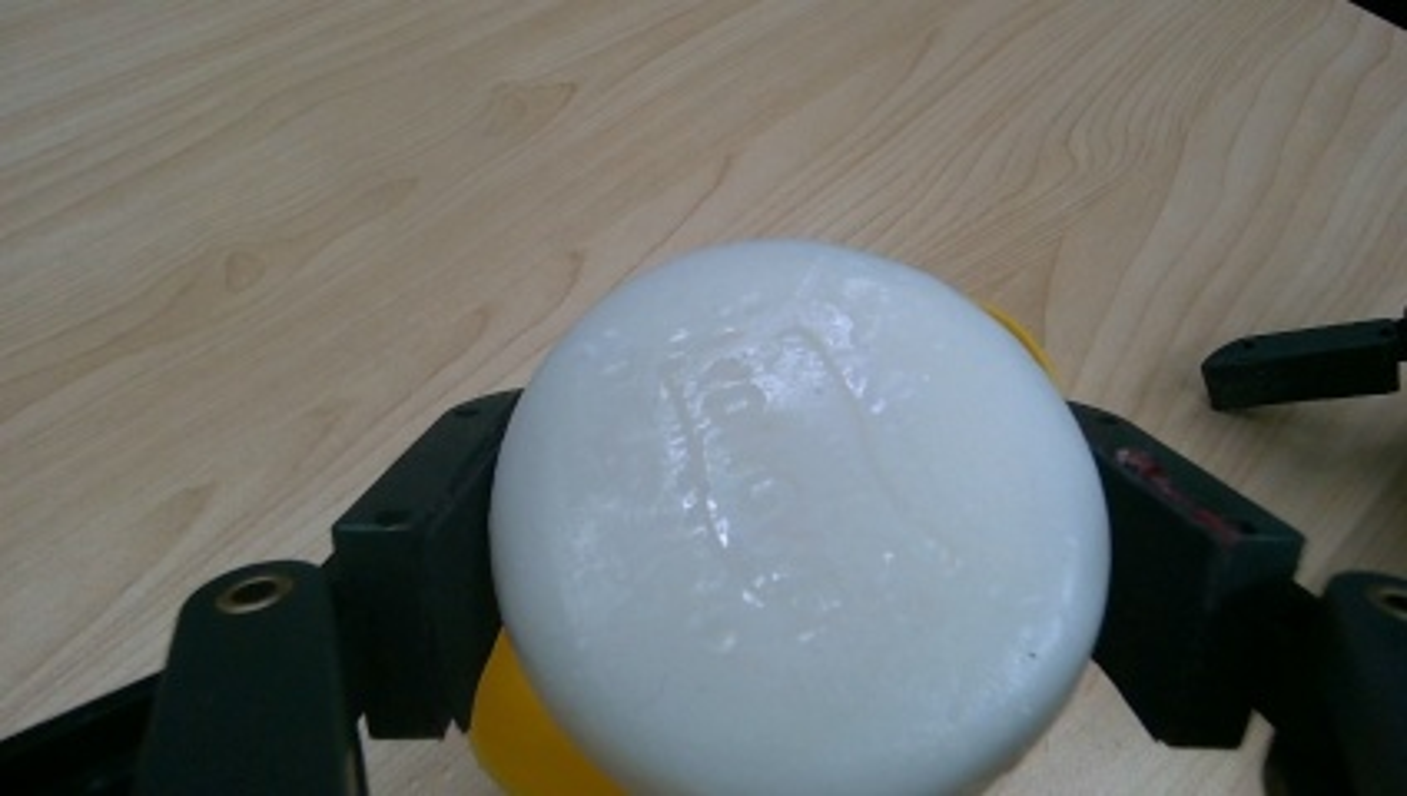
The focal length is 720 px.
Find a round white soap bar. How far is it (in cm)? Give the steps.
Pixel: (804, 535)
Edge pixels: (492, 519), (1103, 519)
Size in pixels = 1103 - 492 = 611 px
Actual size ≈ 6.2 cm
Depth = focal length · actual size / size in pixels = 720 · 6.2 / 611 = 7.3 cm
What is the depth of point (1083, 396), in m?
0.21
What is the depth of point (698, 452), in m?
0.07
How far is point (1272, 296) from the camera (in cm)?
23.0
